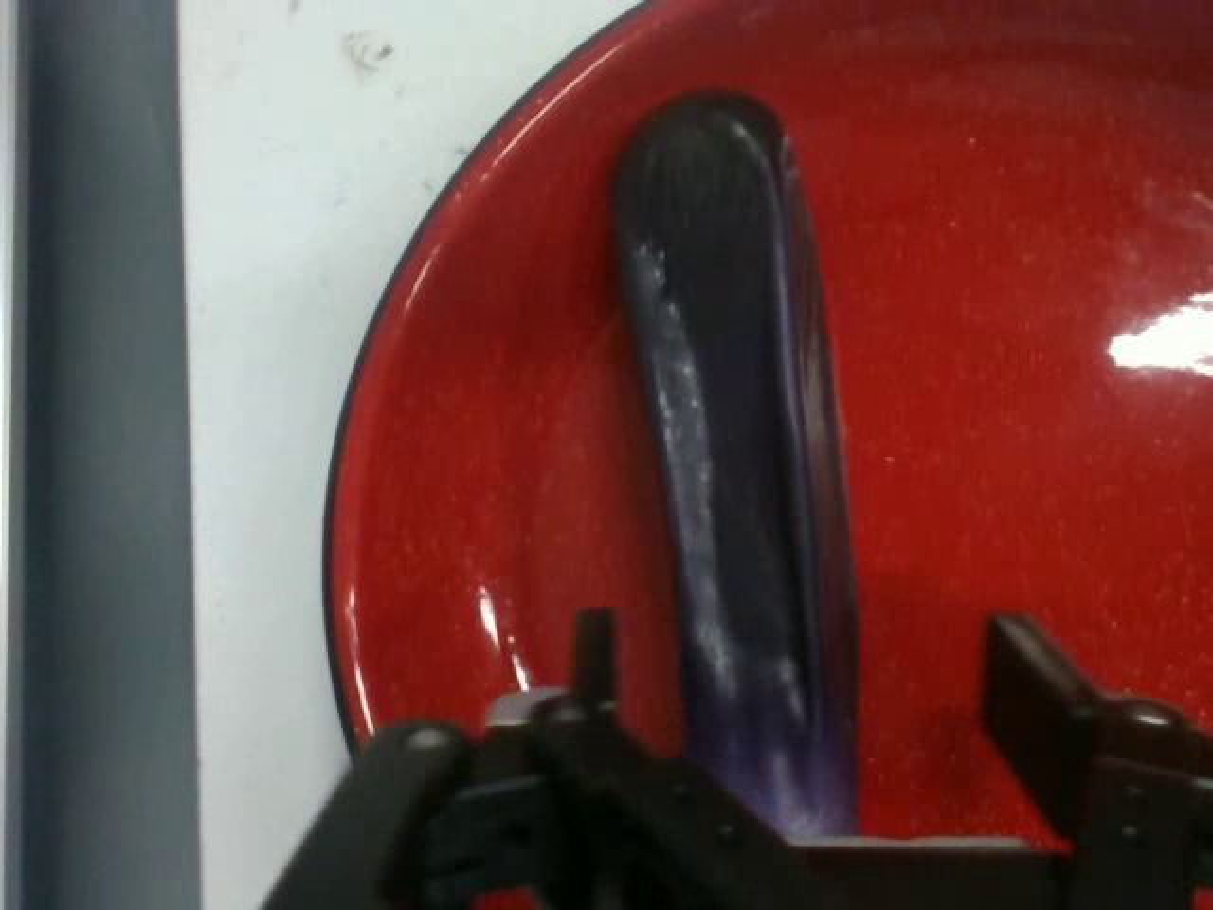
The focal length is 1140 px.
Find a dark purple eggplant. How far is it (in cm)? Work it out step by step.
Location: (717, 256)
Edges: (664, 478), (840, 453)
Span in the image = √((840 − 664)² + (478 − 453)²) = 178 px
Real span ≈ 3.6 cm
Depth = focal length × real span ÷ span in the image = 1140 × 3.6 ÷ 178 = 23.1 cm
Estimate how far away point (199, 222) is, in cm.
29.8
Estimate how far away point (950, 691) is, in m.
0.24
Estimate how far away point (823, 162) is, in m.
0.25
